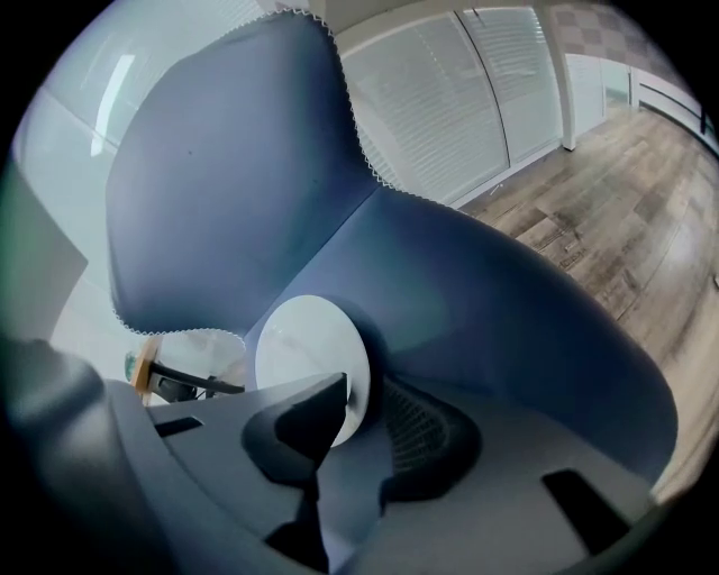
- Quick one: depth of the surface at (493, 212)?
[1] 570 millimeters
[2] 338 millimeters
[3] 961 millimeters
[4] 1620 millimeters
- [1] 570 millimeters
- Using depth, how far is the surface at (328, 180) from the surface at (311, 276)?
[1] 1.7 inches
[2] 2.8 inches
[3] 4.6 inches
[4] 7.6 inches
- [3] 4.6 inches
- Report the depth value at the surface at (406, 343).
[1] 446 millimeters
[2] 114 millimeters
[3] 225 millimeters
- [2] 114 millimeters
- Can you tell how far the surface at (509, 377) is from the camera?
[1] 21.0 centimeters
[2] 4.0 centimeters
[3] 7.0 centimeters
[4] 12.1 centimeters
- [3] 7.0 centimeters
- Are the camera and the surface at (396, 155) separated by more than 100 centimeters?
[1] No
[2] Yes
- [1] No
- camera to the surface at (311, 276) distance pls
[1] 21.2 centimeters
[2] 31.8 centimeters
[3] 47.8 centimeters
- [1] 21.2 centimeters
